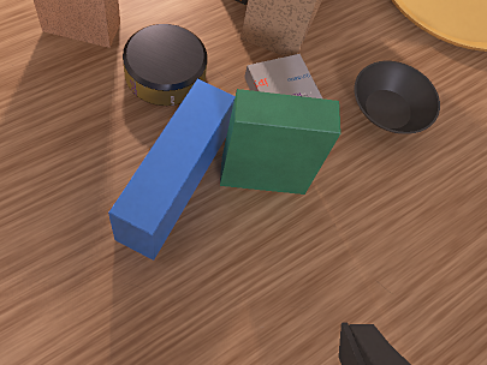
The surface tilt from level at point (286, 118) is 0 deg.
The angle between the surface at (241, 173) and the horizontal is 90 deg.
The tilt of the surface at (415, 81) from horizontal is 55 deg.
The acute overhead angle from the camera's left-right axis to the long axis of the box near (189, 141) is 65 deg.
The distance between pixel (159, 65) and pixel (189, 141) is 4.4 in.
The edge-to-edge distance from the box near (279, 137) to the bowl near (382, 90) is 2.9 in.
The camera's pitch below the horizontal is 63 deg.
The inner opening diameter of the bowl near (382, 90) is 3.4 in.
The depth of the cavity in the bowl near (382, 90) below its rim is 1.0 in.
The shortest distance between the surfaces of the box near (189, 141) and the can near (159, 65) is 0.7 in.
